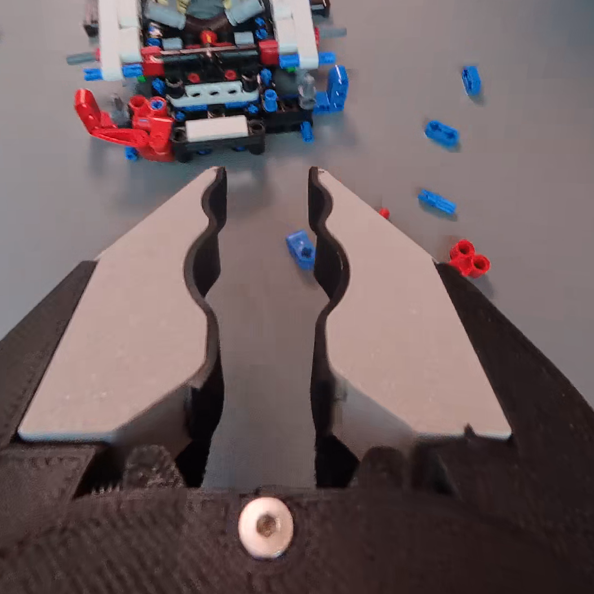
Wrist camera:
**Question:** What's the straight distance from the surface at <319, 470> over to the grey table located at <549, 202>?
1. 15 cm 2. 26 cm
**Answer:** 1

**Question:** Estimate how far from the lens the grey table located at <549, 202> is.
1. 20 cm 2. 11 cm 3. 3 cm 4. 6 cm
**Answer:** 1

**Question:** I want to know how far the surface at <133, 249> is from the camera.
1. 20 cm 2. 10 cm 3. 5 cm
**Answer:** 2

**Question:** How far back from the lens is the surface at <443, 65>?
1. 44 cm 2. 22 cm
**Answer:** 2

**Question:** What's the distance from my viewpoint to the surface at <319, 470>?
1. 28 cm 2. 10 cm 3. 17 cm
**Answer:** 3

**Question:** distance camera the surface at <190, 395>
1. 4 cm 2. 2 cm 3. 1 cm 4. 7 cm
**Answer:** 4

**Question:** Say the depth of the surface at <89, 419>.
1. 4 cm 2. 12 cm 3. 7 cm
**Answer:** 3

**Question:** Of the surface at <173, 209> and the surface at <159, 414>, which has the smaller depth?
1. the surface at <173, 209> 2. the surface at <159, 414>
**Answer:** 2

